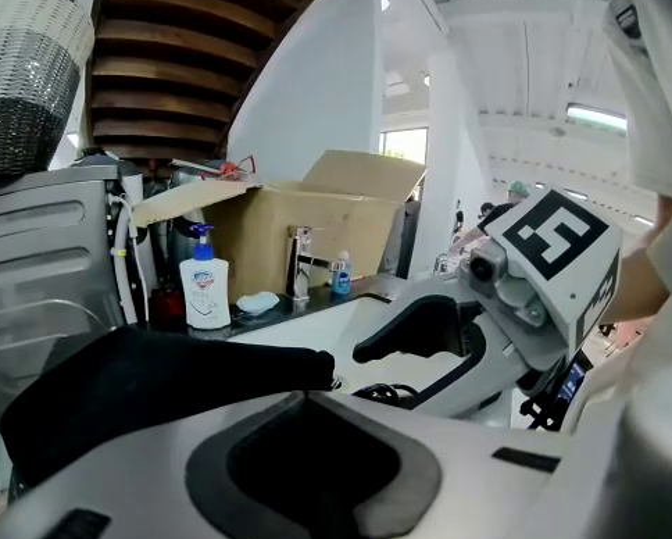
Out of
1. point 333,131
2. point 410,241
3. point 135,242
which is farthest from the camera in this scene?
point 410,241

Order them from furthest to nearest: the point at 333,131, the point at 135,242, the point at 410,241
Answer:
the point at 410,241, the point at 333,131, the point at 135,242

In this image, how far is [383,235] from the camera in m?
0.784

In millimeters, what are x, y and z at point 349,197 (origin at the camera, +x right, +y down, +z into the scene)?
(38, -196, 571)

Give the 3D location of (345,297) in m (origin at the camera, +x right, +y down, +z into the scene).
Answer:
(0.025, 0.075, 0.554)

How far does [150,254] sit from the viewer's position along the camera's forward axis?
3.209ft

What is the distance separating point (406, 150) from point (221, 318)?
4.358 metres

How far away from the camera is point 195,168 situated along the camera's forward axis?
0.758 metres

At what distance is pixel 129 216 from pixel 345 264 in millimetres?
538

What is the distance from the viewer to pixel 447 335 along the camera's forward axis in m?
0.168

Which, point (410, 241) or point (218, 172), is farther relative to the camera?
point (410, 241)

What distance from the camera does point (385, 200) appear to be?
70.1 centimetres

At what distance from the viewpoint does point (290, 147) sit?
4.334 feet

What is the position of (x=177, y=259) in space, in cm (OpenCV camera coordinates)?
(-101.2, -8.8, 112.3)

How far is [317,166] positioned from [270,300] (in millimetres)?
919

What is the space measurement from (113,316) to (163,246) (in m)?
1.395

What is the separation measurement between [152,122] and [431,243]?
8.407 feet

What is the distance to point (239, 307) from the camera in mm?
377

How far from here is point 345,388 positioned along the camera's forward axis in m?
0.432

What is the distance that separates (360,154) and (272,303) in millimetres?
899

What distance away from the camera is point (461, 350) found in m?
0.162

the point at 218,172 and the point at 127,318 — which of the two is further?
the point at 218,172

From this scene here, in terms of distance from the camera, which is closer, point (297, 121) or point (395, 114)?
point (297, 121)
